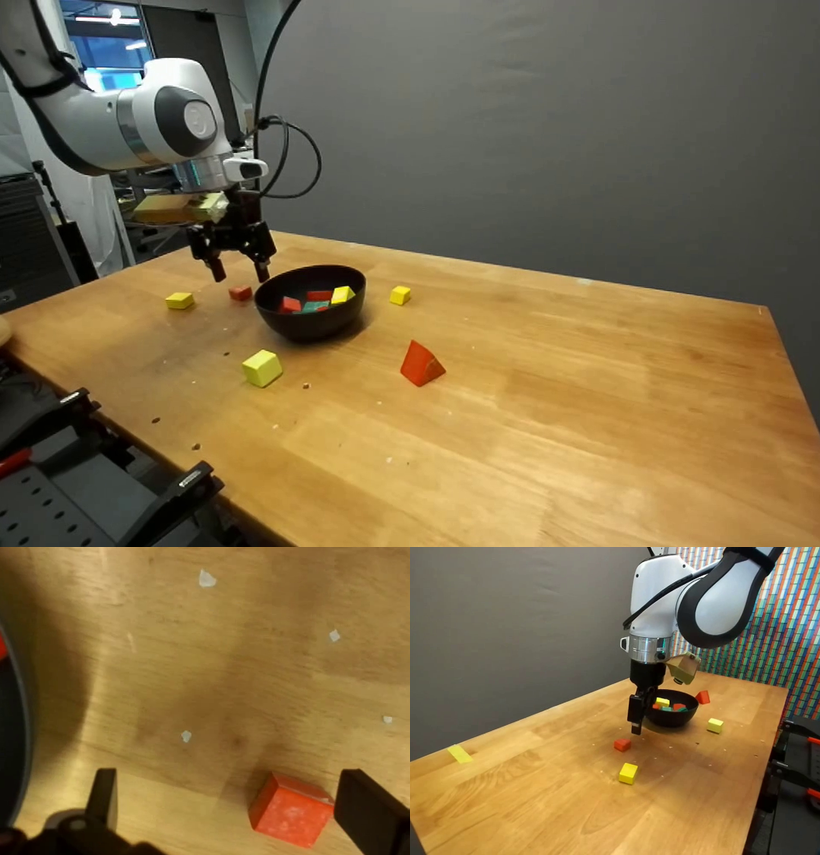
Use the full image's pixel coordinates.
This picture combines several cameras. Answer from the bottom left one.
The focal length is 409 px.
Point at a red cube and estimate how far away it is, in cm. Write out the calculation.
Location: (293, 811)
Edges: (280, 840), (302, 781)
Size in pixels = √((302 − 280)² + (840 − 781)²) = 63 px
Physical size ≈ 3.1 cm
Depth = focal length × physical size / size in pixels = 409 × 3.1 / 63 = 20.1 cm
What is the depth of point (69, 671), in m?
0.192
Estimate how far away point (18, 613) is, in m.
0.183
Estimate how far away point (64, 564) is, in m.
0.174
